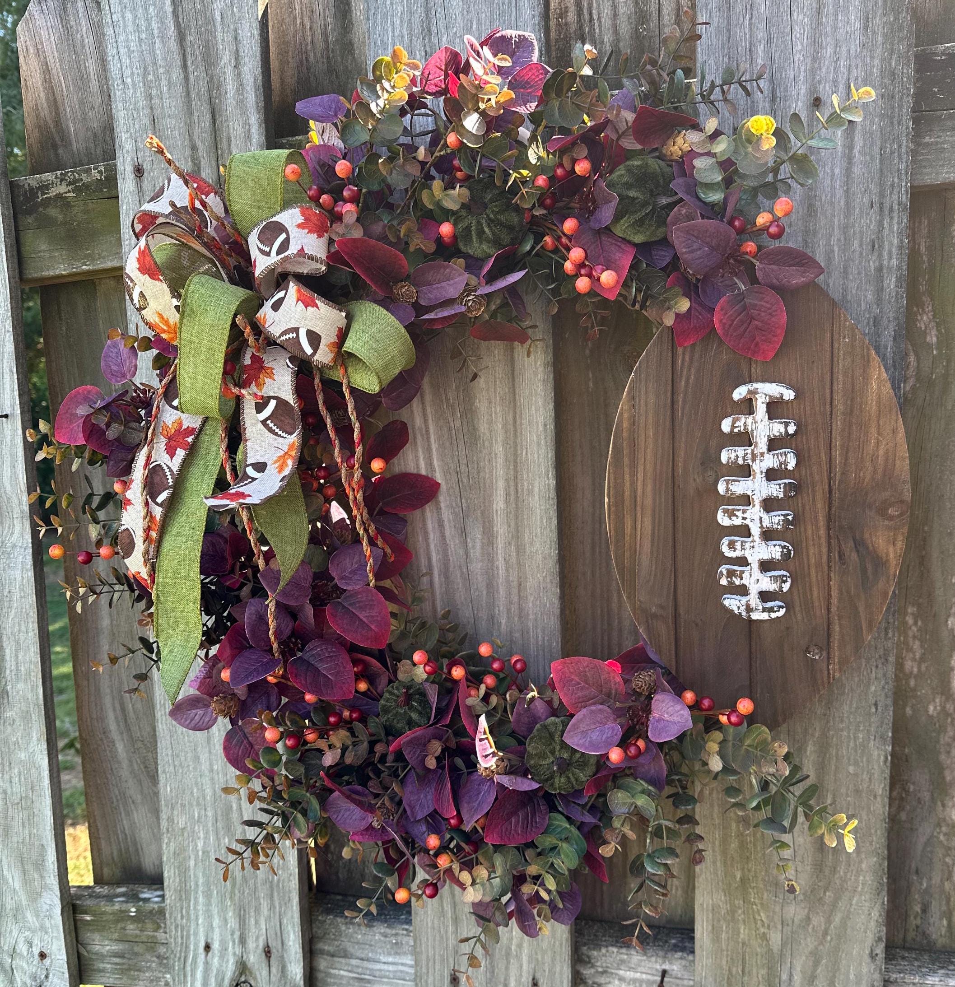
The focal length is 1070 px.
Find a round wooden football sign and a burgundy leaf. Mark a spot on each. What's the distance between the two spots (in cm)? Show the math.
Round wooden football sign: pixel (761, 507), depth: about 76.1 cm
Burgundy leaf: pixel (373, 262), depth: about 74.3 cm
Offset across the image: about 32.3 cm
Depth offset = 76.1 - 74.3 = 1.8 cm
Distance = sqrt(offset across the image^2 + depth offset^2) = sqrt(32.3^2 + 1.8^2) = 32.4 cm
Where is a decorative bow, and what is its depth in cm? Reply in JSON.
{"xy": [193, 410], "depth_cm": 73.9}
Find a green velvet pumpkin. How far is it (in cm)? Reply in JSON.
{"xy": [640, 198], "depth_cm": 73.9}
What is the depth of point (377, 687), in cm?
81.9
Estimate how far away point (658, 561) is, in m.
0.78
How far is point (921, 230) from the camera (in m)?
0.82
